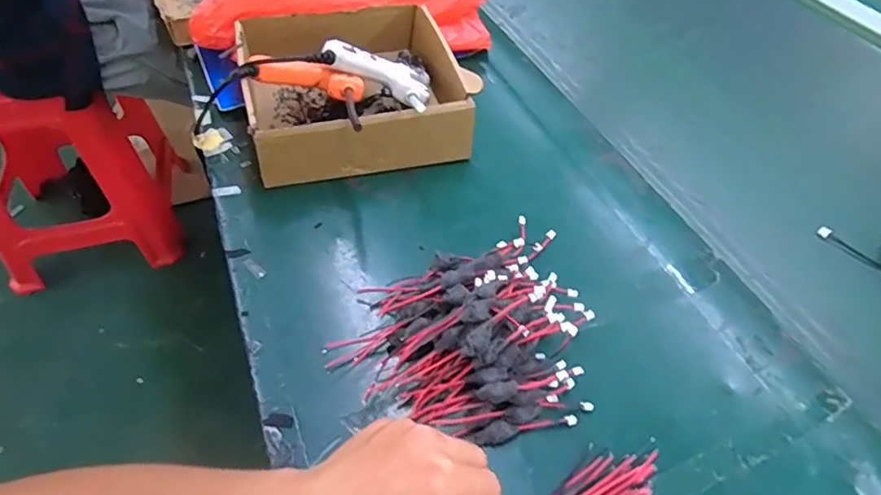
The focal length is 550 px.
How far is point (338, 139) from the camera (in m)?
0.55
